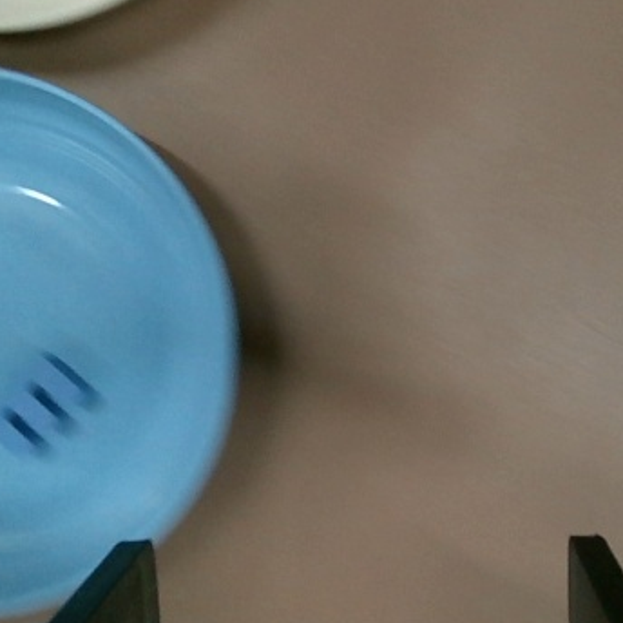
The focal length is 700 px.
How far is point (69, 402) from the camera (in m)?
0.270
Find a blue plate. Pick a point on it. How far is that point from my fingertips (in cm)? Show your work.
Where the fingertips would meet: pixel (363, 547), depth ~ 16.4 cm
Blue plate: pixel (33, 321), depth ~ 26.9 cm
Ahead = object depth - fingertip depth = 26.9 - 16.4 = 10.5 cm
Right of the fingertips ~ -13.4 cm
Down from the fingertips ~ -4.9 cm
Distance = sqrt(ahead**2 + right**2 + down**2) = sqrt(10.5**2 + (-13.4)**2 + (-4.9)**2) = 17.7 cm
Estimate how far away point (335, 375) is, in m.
0.281
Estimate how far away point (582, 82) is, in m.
0.281
